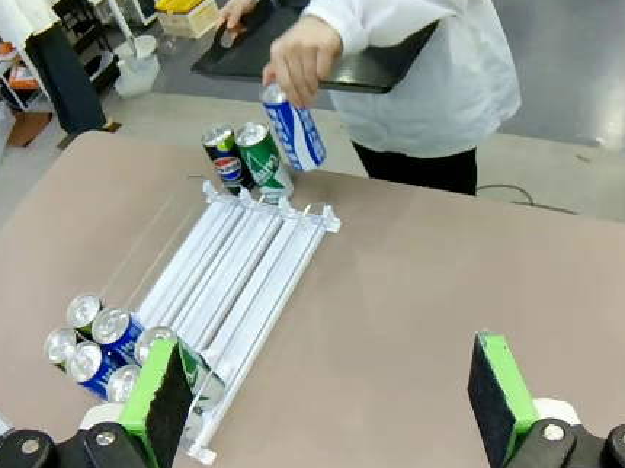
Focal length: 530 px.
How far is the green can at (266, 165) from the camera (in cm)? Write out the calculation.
True size ≈ 12.3 cm
Opposite edges: (245, 123), (281, 195)
Size in the image = √((281 − 245)² + (195 − 123)²) = 80 px
Distance from the camera = focal length × true size ÷ size in the image = 530 × 12.3 ÷ 80 = 81.5 cm
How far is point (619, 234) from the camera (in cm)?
63.0
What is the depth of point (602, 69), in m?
2.152
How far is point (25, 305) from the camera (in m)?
0.799
